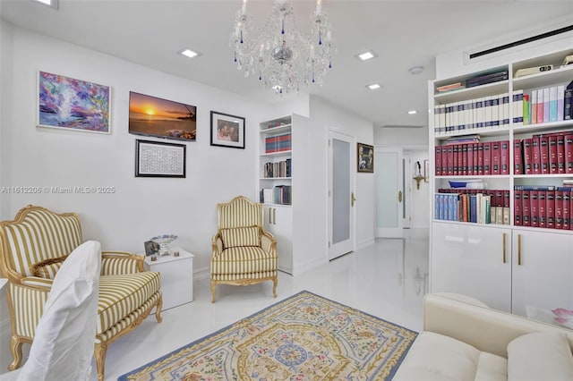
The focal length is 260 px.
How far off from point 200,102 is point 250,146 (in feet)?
3.22

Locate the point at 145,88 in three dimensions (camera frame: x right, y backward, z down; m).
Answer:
(-1.66, -3.01, -1.20)

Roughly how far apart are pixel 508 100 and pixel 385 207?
14.0ft

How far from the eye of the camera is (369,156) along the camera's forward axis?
18.0 feet

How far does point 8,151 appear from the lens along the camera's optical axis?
7.20 feet

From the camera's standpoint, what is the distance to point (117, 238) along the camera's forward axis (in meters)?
2.80

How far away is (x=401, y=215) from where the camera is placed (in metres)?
6.20

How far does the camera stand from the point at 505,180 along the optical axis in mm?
2408

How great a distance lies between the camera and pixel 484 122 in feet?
7.61

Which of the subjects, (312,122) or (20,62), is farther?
(312,122)

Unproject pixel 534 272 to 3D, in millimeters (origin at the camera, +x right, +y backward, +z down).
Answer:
(1937, -1998, 639)

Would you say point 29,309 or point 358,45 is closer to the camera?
point 29,309

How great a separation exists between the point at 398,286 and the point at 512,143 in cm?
200

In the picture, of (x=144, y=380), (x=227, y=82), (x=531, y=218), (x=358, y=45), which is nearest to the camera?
(x=144, y=380)

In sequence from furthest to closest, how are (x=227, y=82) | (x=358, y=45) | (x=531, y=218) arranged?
(x=227, y=82)
(x=358, y=45)
(x=531, y=218)

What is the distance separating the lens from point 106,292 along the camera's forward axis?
188 cm

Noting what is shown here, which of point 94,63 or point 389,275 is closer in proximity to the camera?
point 94,63

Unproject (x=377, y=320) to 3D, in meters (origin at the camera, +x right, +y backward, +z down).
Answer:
(0.85, -2.40, 1.22)

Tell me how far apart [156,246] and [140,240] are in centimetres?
28

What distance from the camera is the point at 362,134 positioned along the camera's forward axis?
525 cm

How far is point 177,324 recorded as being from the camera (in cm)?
236

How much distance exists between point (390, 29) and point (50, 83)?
10.3ft

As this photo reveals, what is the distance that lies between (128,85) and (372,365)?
11.7ft
